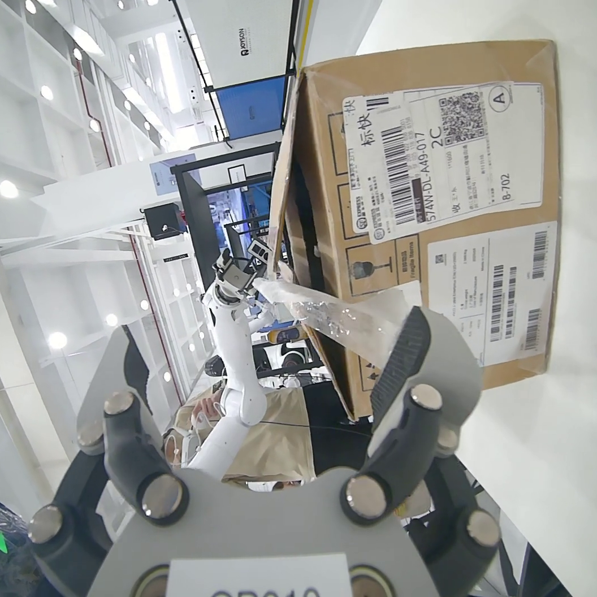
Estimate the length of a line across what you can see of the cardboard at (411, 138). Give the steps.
True size ≈ 13.8 cm
Endpoints: (409, 49), (416, 278)
Size in the image = √((416 - 409)² + (278 - 49)²) = 229 px
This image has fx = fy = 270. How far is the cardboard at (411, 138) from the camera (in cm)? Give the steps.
Depth = focal length × true size / size in the image = 270 × 13.8 / 229 = 16.3 cm
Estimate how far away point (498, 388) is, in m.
0.270
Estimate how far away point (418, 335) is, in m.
0.088
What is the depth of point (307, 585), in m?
0.044
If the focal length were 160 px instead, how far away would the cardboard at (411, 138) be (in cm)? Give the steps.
Depth = focal length × true size / size in the image = 160 × 13.8 / 229 = 9.6 cm
